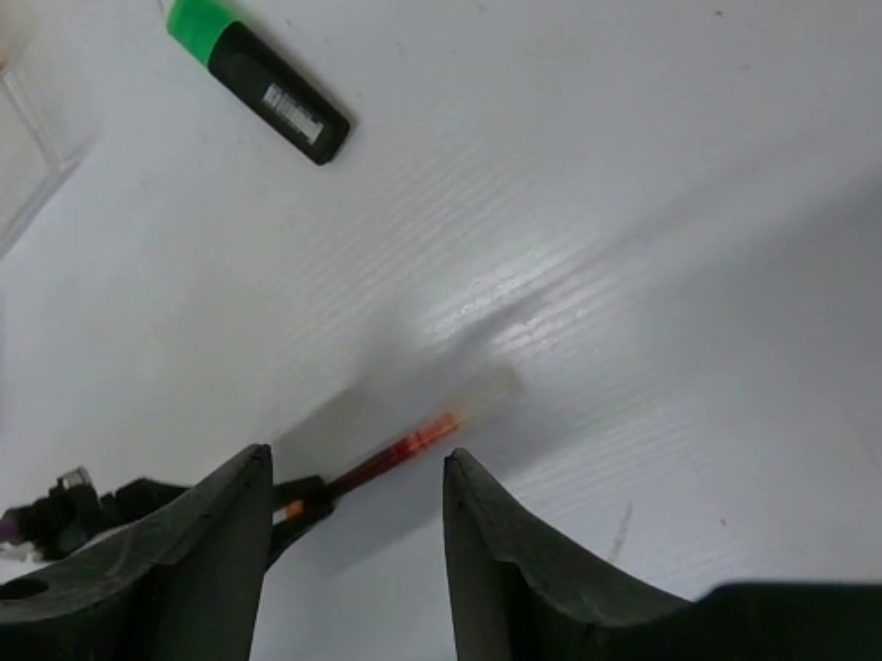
The green highlighter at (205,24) on the left side of the tool? Return a boolean.

True

Question for the scene: gripper goes 400 mm ahead in its facing direction — is the green highlighter still beyond it? Return a boolean.

False

